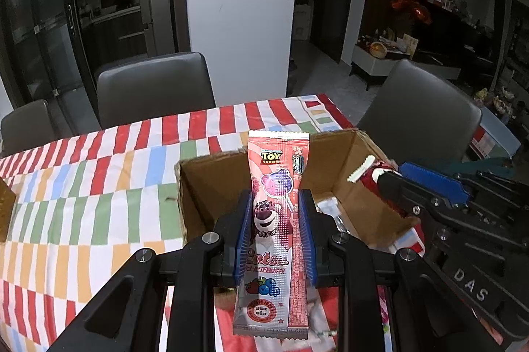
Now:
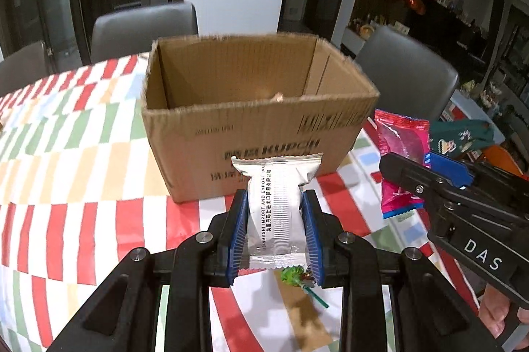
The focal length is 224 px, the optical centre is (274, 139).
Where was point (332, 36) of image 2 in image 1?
[342, 53]
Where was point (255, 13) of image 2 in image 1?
[264, 45]
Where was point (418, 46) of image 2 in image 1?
[439, 80]
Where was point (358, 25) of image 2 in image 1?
[367, 42]
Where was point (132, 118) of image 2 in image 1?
[158, 211]
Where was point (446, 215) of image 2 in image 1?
on the gripper
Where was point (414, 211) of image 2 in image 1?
hidden
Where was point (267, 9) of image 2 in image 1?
[277, 40]
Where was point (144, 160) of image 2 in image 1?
hidden
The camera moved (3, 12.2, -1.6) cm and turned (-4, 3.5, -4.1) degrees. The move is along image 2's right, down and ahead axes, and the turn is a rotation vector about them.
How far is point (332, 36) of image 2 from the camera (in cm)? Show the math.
Match in image 1: (342, 53)
Lens distortion: too large to triangulate
Estimated depth ~ 257.0 cm
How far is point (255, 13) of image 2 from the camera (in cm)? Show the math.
Match in image 1: (264, 45)
Lens distortion: too large to triangulate
Estimated depth ~ 121.9 cm
